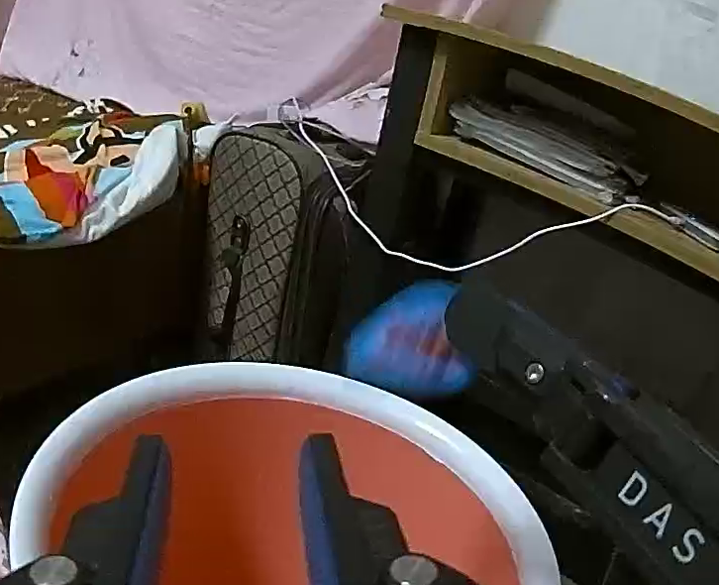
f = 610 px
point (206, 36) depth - 1.19 m
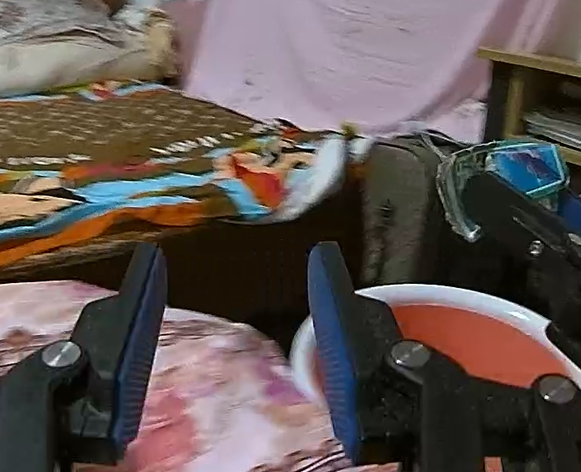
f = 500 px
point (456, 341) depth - 0.51 m
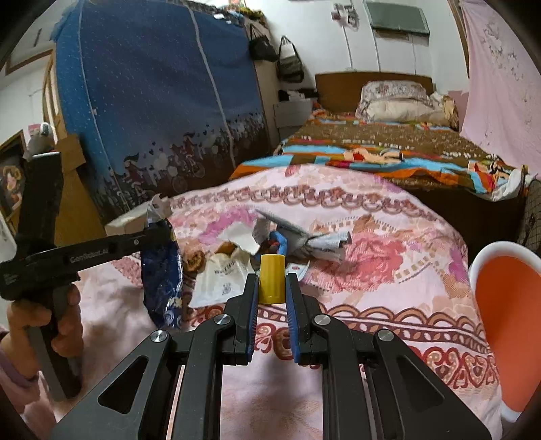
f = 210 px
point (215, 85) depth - 1.05 m
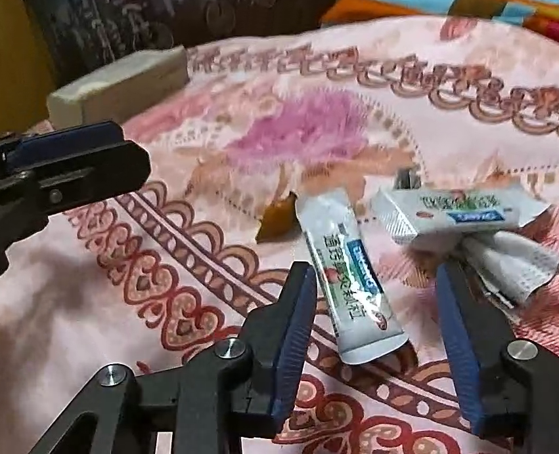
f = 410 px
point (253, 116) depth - 0.25 m
